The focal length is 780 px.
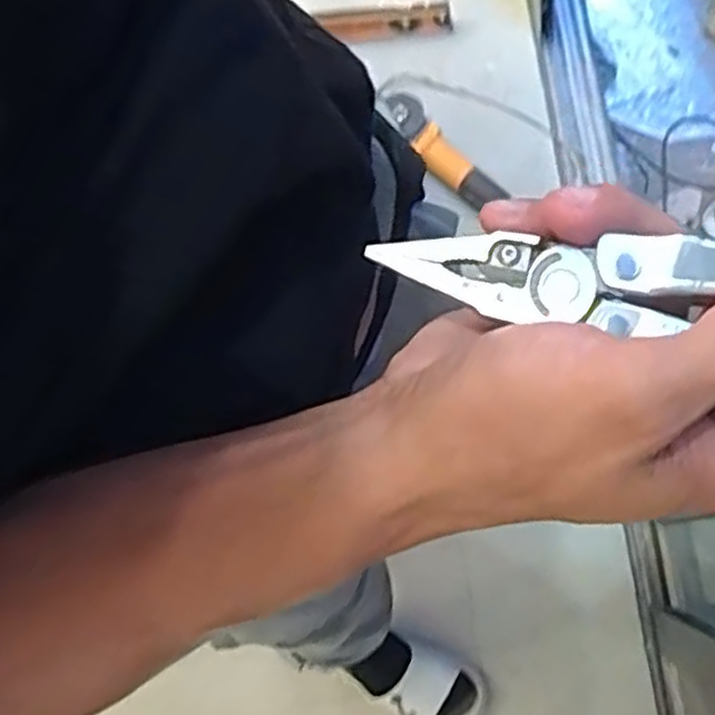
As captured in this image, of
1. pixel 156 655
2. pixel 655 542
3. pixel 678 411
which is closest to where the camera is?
pixel 678 411

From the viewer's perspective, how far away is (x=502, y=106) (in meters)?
1.397

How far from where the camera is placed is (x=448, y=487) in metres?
0.185

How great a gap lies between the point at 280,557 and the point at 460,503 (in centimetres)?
5.9

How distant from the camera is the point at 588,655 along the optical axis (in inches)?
43.95

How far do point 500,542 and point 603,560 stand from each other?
0.162 metres

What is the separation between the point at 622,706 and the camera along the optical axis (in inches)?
43.41

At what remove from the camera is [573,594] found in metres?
1.142

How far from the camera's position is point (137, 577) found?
0.246 m

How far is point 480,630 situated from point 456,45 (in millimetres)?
1021

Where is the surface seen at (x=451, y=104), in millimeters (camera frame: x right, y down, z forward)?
(180, -455, 1413)

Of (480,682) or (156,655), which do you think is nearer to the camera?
(156,655)

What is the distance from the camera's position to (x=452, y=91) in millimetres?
1415

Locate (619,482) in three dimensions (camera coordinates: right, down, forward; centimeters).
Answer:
(6.0, 2.9, 16.8)

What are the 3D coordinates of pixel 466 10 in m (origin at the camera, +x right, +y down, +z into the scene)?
(0.209, -0.634, 1.435)

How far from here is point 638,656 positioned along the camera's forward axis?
1.110m

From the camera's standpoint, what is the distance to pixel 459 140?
1.393 m

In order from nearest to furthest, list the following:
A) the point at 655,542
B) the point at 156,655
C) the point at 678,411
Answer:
the point at 678,411, the point at 156,655, the point at 655,542

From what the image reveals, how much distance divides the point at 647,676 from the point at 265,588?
1.080 m

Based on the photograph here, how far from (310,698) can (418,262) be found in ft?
4.507

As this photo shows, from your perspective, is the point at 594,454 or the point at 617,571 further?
the point at 617,571

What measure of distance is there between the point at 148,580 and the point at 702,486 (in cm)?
16.1
